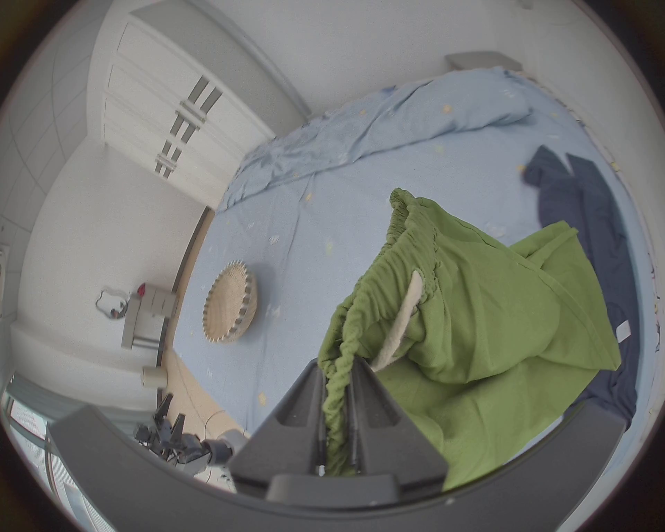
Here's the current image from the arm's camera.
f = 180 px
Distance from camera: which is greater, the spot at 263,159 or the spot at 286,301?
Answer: The spot at 263,159
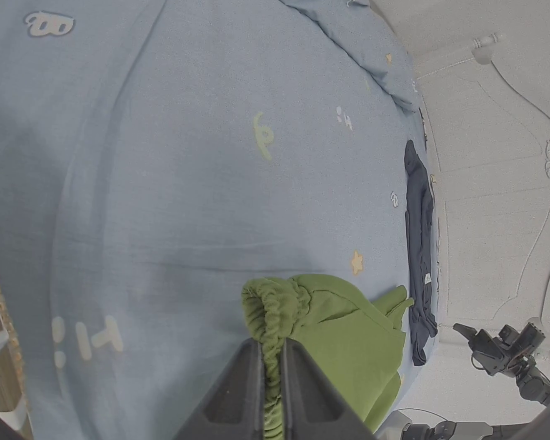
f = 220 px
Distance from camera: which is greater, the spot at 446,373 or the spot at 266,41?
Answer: The spot at 446,373
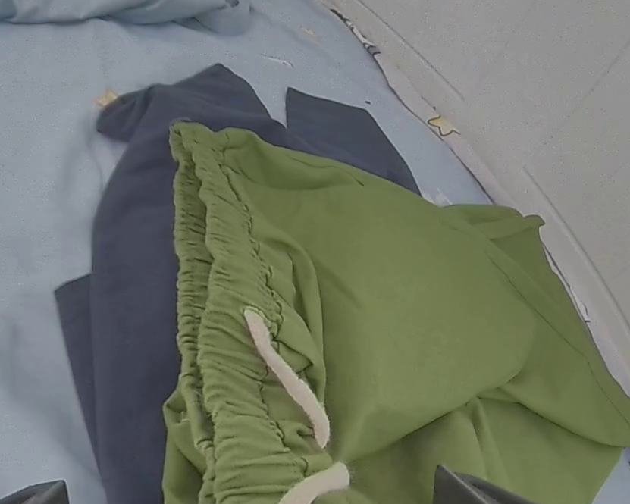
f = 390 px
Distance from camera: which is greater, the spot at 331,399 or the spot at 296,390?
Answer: The spot at 331,399
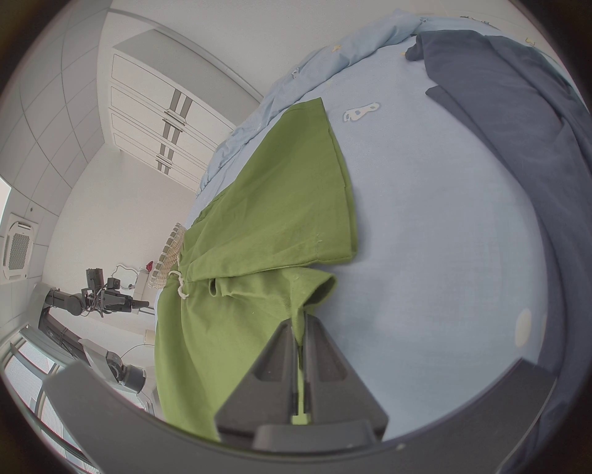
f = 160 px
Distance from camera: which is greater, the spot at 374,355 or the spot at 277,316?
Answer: The spot at 277,316
